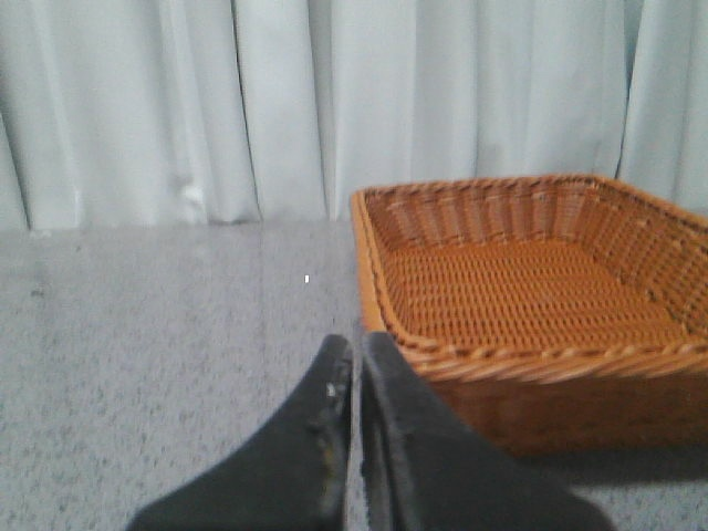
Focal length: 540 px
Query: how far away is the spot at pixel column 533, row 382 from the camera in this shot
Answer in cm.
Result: About 21.2 centimeters.
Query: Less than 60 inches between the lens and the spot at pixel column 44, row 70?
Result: Yes.
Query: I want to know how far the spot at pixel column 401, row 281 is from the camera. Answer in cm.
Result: About 43.6 centimeters.
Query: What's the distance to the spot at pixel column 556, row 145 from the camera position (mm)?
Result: About 630 millimeters.
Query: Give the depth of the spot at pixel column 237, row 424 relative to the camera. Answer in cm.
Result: About 28.9 centimeters.
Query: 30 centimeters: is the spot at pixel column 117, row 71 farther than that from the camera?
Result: Yes.
